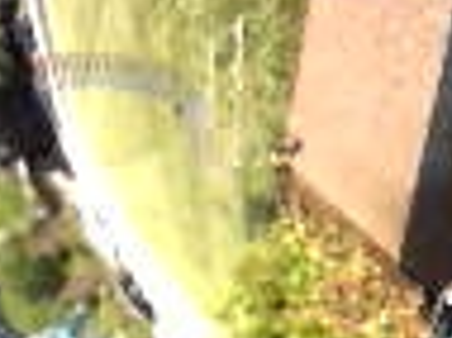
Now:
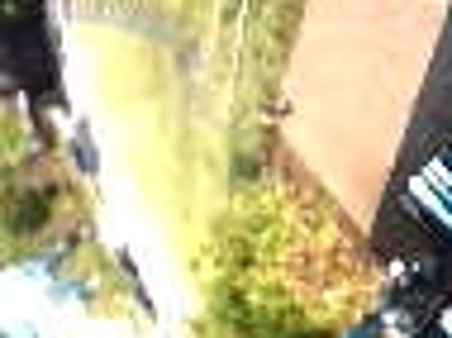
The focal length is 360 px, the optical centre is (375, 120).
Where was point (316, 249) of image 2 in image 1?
[348, 282]
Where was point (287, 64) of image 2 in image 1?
[291, 101]
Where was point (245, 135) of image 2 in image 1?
[256, 177]
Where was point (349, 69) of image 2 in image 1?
[356, 97]
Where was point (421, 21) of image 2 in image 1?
[423, 42]
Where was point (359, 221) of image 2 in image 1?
[387, 247]
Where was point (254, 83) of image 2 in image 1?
[259, 124]
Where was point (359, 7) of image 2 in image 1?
[358, 35]
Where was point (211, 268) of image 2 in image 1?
[244, 316]
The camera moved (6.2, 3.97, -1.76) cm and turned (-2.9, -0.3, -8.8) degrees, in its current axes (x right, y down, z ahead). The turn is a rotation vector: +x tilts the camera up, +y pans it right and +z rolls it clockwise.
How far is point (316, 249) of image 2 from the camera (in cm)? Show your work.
Same point in image 1: (348, 282)
Lens distortion: too large to triangulate
Estimated depth ≈ 198.7 cm
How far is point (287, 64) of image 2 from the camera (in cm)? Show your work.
Same point in image 1: (291, 101)
Lens distortion: small
Without the rotation = (291, 101) rotated by (2.9, 0.3, 8.8) degrees = (298, 70)
Parallax in x = 298 − 287 = 11 px
Pixels from centre = 298 − 375 = -77 px
Depth = (focal length × move right − pixels from centre × move ahead) / parallax = (360 × 6.2 − (-77) × (-1.76)) / 11 = (2232 − 135.52) / 11 = 2096.48 / 11 = 190.6 cm
